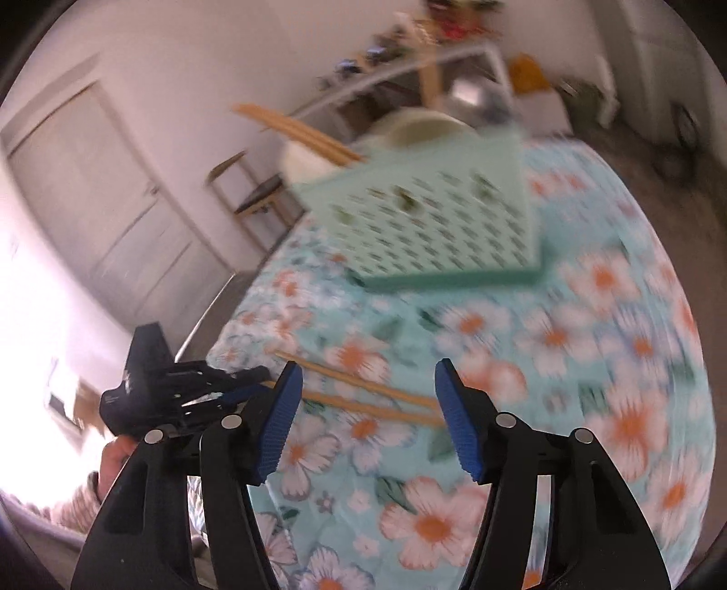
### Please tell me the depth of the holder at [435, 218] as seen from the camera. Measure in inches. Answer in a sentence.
Along the camera's viewing axis, the holder at [435, 218] is 7.6 inches out.

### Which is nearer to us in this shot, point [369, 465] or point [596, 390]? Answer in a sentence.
In the depth comparison of point [369, 465] and point [596, 390], the closer one is point [596, 390].

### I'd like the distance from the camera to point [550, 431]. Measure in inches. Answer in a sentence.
In camera coordinates, point [550, 431] has a depth of 5.1 inches.

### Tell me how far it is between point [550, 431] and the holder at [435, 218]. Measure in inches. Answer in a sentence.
The actual distance between point [550, 431] and the holder at [435, 218] is close to 6.5 inches.

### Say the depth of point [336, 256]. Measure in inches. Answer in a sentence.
Point [336, 256] is at a depth of 13.3 inches.

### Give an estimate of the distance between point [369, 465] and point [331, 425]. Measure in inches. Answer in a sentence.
The distance separating point [369, 465] and point [331, 425] is roughly 1.8 inches.

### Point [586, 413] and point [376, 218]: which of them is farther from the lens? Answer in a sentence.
Of the two, point [586, 413] and point [376, 218], the farther is point [376, 218].

